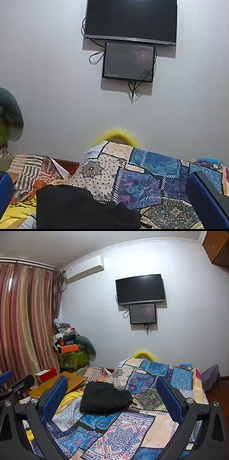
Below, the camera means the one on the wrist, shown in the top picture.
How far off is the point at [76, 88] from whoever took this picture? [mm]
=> Its depth is about 1686 mm.
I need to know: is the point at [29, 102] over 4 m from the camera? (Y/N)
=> N
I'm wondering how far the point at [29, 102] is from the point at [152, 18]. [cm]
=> 123.3 cm
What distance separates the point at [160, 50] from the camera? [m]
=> Estimated at 1.590 m.
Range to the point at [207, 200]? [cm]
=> I'd say 9.1 cm.
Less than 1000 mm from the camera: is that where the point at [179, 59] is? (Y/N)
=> N
